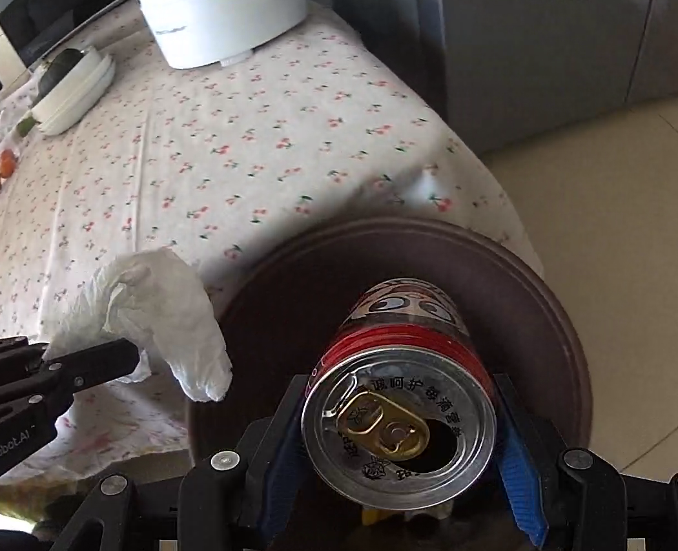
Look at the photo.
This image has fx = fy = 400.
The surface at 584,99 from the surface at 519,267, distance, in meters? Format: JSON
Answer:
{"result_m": 0.531}
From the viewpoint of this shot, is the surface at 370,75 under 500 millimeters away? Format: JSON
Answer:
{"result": true}
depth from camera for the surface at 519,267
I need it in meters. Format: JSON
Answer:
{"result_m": 0.233}
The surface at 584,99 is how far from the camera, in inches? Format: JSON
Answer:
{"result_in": 21.4}
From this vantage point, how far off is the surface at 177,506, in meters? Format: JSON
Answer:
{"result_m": 0.068}
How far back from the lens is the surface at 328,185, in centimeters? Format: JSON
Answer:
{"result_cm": 26.8}
